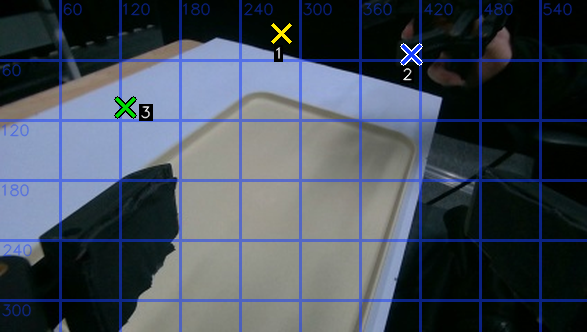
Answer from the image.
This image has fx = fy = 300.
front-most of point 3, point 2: point 2
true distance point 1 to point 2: 96.7 cm
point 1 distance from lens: 113.1 cm
